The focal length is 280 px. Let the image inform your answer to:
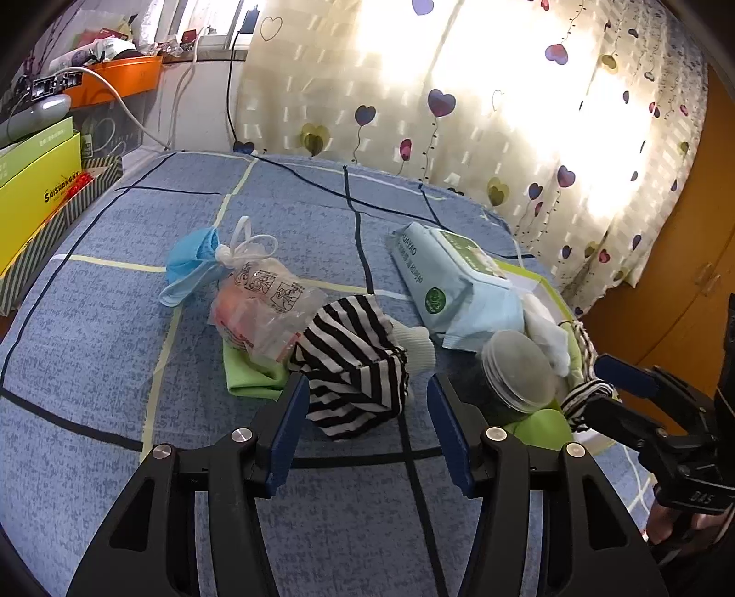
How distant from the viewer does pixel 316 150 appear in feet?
1.650

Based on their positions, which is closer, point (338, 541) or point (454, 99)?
point (338, 541)

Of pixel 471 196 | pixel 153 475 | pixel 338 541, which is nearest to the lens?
pixel 153 475

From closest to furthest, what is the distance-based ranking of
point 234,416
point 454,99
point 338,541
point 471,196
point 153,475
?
point 153,475 → point 338,541 → point 234,416 → point 454,99 → point 471,196

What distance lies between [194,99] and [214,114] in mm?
70

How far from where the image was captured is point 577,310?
2.855 ft

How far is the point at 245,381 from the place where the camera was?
13.3 centimetres

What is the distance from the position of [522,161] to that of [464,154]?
16.6cm

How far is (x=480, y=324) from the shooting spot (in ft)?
0.746

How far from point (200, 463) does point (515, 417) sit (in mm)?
191

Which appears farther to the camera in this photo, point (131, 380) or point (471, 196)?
point (471, 196)

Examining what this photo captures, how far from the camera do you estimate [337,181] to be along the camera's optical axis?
1.503ft

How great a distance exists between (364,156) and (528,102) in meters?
0.419

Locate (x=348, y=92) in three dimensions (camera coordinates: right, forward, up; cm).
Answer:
(-3.0, 41.3, 40.3)

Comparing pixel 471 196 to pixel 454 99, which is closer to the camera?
pixel 454 99

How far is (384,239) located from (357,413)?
257 millimetres

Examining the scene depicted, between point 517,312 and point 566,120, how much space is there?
23.98 inches

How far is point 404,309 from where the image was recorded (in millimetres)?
276

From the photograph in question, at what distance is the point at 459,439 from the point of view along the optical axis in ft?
0.248

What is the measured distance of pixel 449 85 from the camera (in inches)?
17.52

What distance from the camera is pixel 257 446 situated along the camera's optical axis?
0.233 feet

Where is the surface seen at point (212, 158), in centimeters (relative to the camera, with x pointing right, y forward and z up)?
(-27.1, 39.6, 26.6)

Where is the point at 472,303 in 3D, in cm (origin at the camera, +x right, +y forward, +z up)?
(8.8, 22.1, 0.4)
